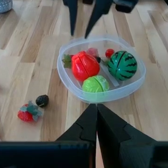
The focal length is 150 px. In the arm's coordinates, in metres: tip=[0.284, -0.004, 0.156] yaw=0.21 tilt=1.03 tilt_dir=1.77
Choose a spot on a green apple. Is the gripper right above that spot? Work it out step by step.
Green apple: pixel (95, 83)
Where the gripper would land: (88, 164)
Offset right in the image ≈ 0.013 m
Offset up in the image ≈ 0.127 m
Image right, in the arm's axes = (cos(yaw), sin(yaw)) = (cos(0.21), sin(0.21)) = (0.978, 0.208)
Image up, in the arm's axes = (-sin(yaw), cos(yaw)) = (-0.208, 0.978)
Move = offset right × image right + offset up × image up = 0.013 × (0.978, 0.208) + 0.127 × (-0.208, 0.978) = (-0.014, 0.127) m
Goal = tip + move = (0.284, -0.004) + (-0.014, 0.127) = (0.270, 0.123) m
Length of the move = √((-0.014)² + 0.127²) = 0.128 m
Lined up (within 0.02 m)? 0.128 ≥ 0.02, so no
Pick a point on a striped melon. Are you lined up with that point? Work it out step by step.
Striped melon: pixel (123, 65)
Where the gripper would land: (88, 164)
Offset right in the image ≈ 0.067 m
Offset up in the image ≈ 0.164 m
Image right, in the arm's axes = (cos(yaw), sin(yaw)) = (cos(0.21), sin(0.21)) = (0.978, 0.208)
Image up, in the arm's axes = (-sin(yaw), cos(yaw)) = (-0.208, 0.978)
Move = offset right × image right + offset up × image up = 0.067 × (0.978, 0.208) + 0.164 × (-0.208, 0.978) = (0.031, 0.174) m
Goal = tip + move = (0.284, -0.004) + (0.031, 0.174) = (0.315, 0.170) m
Length of the move = √(0.031² + 0.174²) = 0.177 m
Lined up (within 0.02 m)? 0.177 ≥ 0.02, so no
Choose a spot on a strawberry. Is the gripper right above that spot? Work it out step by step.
Strawberry: pixel (29, 112)
Where the gripper would land: (88, 164)
Offset right in the image ≈ -0.107 m
Offset up in the image ≈ 0.079 m
Image right, in the arm's axes = (cos(yaw), sin(yaw)) = (cos(0.21), sin(0.21)) = (0.978, 0.208)
Image up, in the arm's axes = (-sin(yaw), cos(yaw)) = (-0.208, 0.978)
Move = offset right × image right + offset up × image up = -0.107 × (0.978, 0.208) + 0.079 × (-0.208, 0.978) = (-0.121, 0.055) m
Goal = tip + move = (0.284, -0.004) + (-0.121, 0.055) = (0.163, 0.051) m
Length of the move = √((-0.121)² + 0.055²) = 0.133 m
Lined up (within 0.02 m)? 0.133 ≥ 0.02, so no
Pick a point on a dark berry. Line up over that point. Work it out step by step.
Dark berry: pixel (42, 100)
Where the gripper would land: (88, 164)
Offset right in the image ≈ -0.089 m
Offset up in the image ≈ 0.107 m
Image right, in the arm's axes = (cos(yaw), sin(yaw)) = (cos(0.21), sin(0.21)) = (0.978, 0.208)
Image up, in the arm's axes = (-sin(yaw), cos(yaw)) = (-0.208, 0.978)
Move = offset right × image right + offset up × image up = -0.089 × (0.978, 0.208) + 0.107 × (-0.208, 0.978) = (-0.109, 0.086) m
Goal = tip + move = (0.284, -0.004) + (-0.109, 0.086) = (0.175, 0.082) m
Length of the move = √((-0.109)² + 0.086²) = 0.139 m
Lined up to begin with (within 0.02 m)? 0.139 ≥ 0.02, so no
